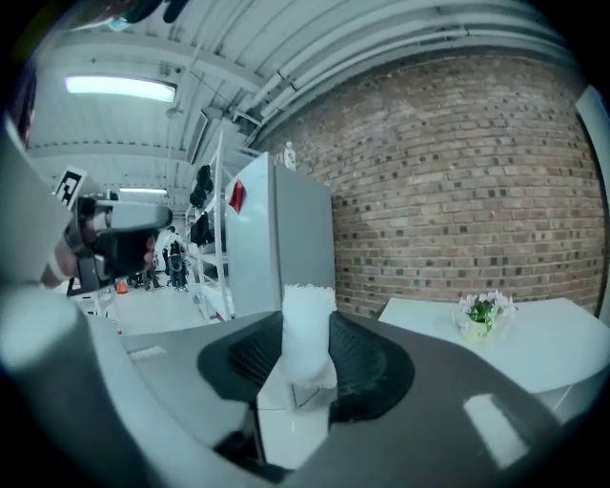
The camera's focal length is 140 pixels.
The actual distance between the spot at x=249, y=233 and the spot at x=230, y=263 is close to 0.333 meters.
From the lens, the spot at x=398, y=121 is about 0.653 meters away.
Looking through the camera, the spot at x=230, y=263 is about 0.831 meters away.
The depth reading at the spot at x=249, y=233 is 0.644 meters.
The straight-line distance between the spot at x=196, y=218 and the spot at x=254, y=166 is 1.415 meters.
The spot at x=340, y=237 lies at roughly 1.000 meters from the camera.
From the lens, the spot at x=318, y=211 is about 0.835 meters away.
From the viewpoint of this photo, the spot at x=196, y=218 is 1.483 meters away.
